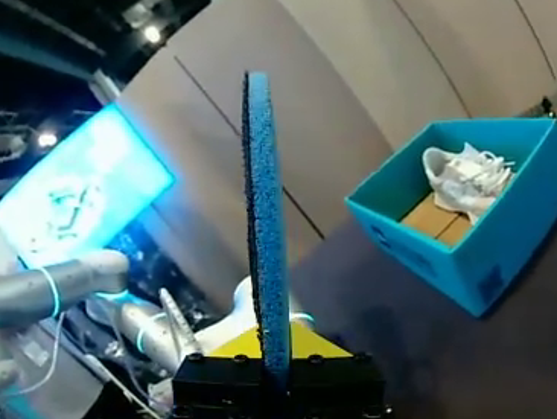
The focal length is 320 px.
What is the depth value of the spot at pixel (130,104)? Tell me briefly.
Approximately 183 cm.
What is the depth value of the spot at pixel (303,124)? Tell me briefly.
Approximately 178 cm.
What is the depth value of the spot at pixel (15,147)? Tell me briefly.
Approximately 439 cm.
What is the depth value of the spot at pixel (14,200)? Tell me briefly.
Approximately 137 cm.
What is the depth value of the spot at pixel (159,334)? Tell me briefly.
Approximately 53 cm.
